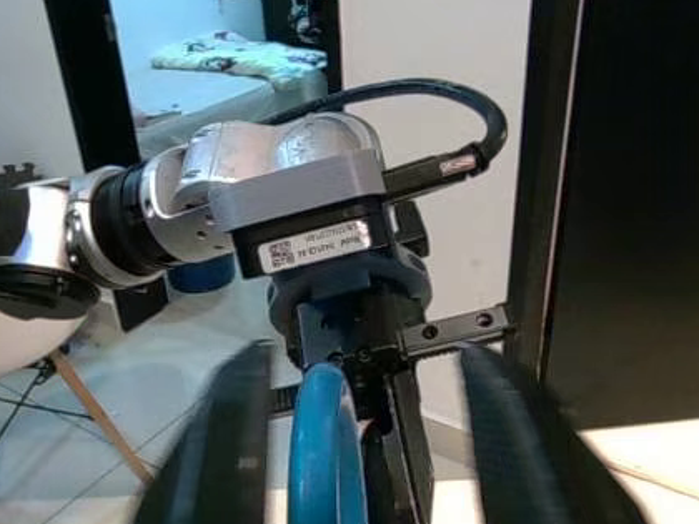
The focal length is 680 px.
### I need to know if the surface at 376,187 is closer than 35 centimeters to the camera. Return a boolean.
True

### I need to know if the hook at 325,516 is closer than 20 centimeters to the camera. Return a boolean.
True

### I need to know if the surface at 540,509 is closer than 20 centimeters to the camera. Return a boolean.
True

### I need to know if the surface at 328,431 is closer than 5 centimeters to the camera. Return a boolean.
False

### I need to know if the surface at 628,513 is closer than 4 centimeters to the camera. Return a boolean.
False

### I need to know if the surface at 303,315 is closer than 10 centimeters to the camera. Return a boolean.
False

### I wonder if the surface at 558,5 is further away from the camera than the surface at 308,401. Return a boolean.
True

